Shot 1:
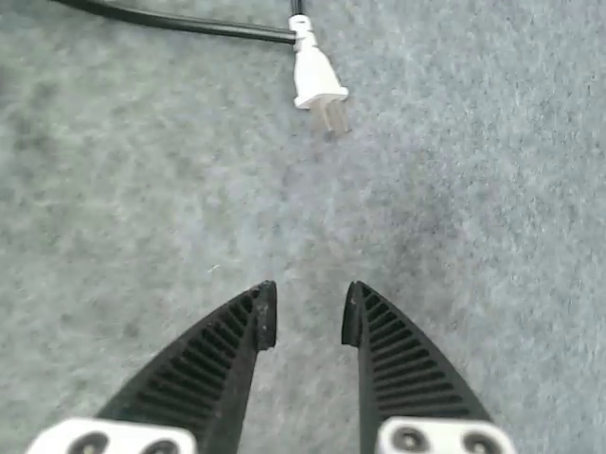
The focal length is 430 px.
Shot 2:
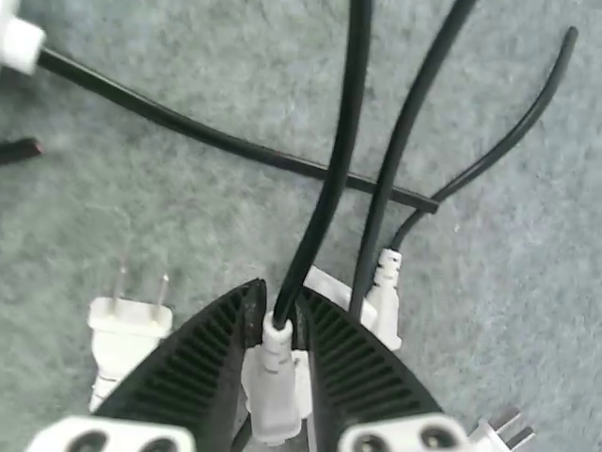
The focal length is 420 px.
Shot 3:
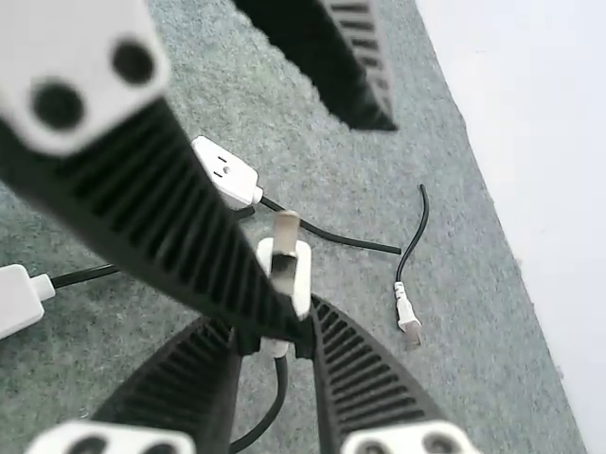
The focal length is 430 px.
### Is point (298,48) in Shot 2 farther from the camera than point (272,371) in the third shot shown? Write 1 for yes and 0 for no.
0

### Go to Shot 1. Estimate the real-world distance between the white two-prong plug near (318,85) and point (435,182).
8.1 cm.

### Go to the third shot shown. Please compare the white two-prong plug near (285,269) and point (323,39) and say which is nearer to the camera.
Point (323,39).

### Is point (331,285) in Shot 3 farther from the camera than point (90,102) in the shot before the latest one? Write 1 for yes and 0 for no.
1

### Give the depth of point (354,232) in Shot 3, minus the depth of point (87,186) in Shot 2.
22.2 cm.

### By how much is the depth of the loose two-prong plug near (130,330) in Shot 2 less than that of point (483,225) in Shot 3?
33.5 cm.

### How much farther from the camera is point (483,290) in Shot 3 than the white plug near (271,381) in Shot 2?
30.0 cm.

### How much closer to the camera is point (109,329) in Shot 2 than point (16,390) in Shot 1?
3.6 cm.

